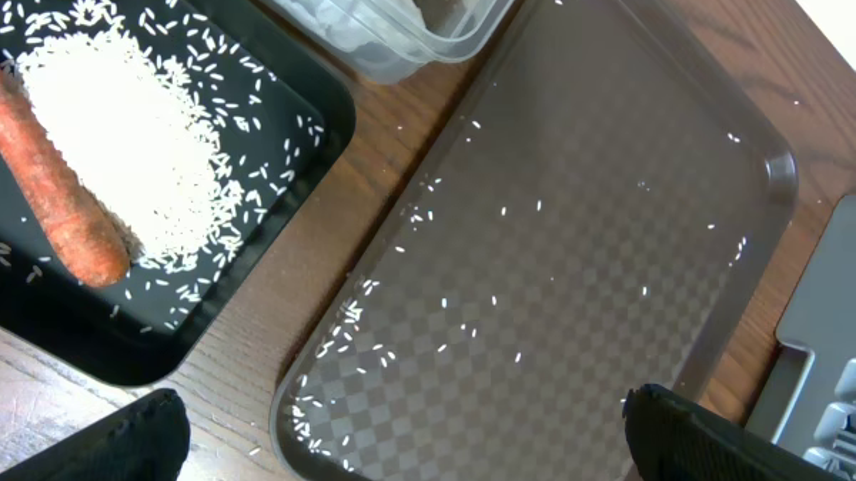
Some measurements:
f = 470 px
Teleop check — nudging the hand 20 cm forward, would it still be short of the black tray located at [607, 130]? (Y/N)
Y.
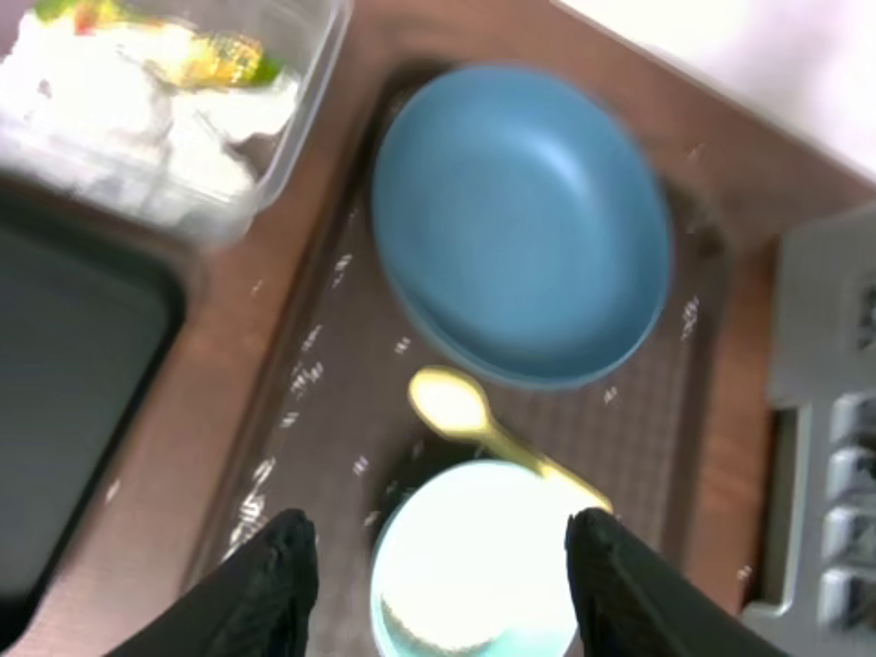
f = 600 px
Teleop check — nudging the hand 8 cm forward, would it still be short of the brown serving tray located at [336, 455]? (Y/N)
Y.
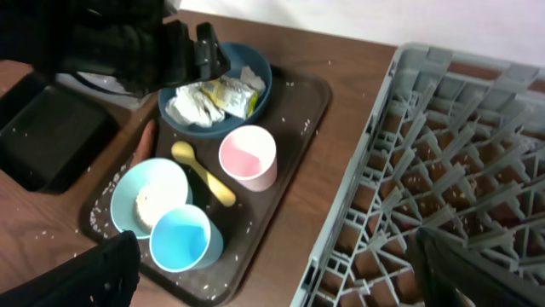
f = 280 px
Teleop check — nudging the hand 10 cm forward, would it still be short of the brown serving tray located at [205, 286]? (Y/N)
Y.
